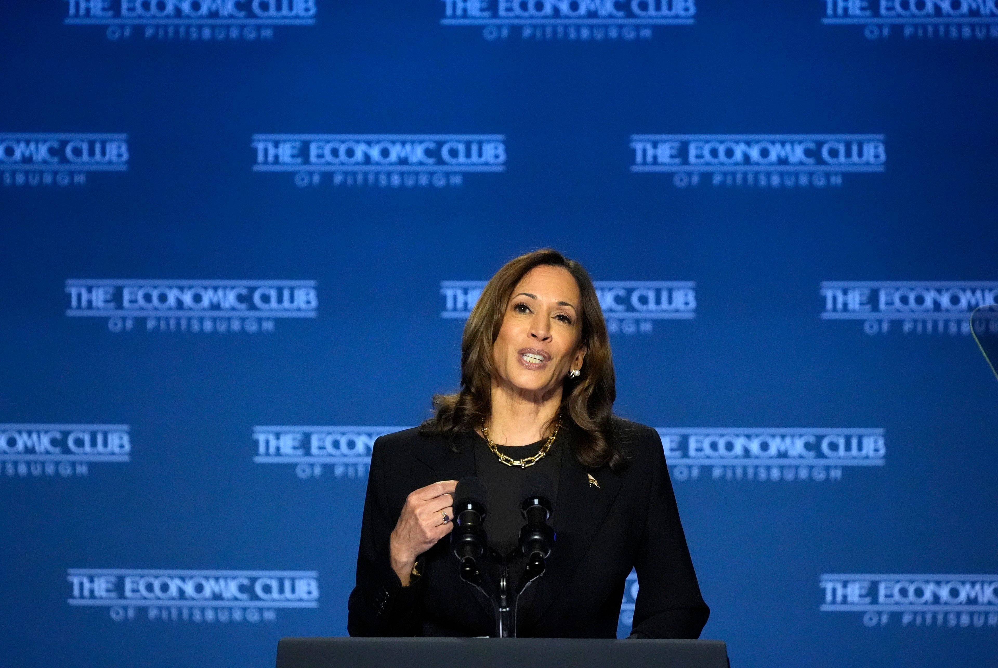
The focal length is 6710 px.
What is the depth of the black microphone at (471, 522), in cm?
911.8
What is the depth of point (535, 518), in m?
9.12
